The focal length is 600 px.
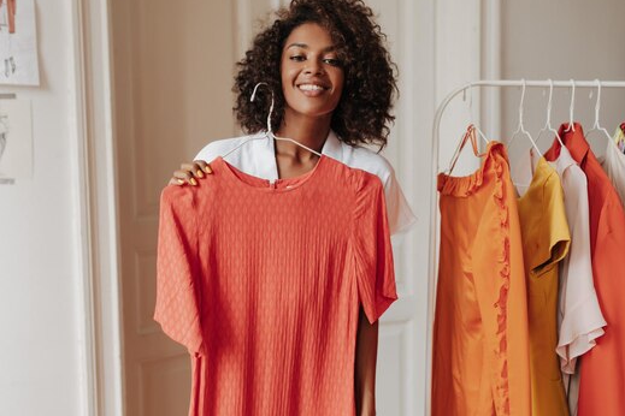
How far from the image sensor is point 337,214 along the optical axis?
1.07 metres

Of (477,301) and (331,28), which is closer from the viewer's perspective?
(331,28)

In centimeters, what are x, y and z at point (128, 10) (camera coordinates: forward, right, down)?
(169, -52, -56)

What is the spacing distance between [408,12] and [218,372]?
1504 mm

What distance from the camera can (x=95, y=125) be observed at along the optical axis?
144cm

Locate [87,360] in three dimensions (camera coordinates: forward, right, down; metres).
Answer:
(1.46, -0.55, 0.37)

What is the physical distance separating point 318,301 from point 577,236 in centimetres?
59

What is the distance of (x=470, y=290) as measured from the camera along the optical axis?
4.32ft

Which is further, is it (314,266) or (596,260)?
(596,260)

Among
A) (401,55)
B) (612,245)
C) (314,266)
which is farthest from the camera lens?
(401,55)

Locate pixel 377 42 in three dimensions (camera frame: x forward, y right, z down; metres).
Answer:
(1.13, 0.12, -0.31)

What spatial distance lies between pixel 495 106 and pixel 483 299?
94 cm

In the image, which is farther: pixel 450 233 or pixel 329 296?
pixel 450 233

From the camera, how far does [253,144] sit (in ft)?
3.77

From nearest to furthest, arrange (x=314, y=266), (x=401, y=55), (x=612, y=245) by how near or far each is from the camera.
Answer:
(x=314, y=266) → (x=612, y=245) → (x=401, y=55)

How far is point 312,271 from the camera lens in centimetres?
107

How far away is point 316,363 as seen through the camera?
109cm

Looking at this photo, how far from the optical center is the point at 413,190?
2154mm

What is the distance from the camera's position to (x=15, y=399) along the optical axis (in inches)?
56.2

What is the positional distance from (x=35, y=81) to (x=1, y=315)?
553 mm

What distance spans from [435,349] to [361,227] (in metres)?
0.48

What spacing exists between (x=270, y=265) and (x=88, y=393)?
0.71 meters

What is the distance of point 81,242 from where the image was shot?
144cm
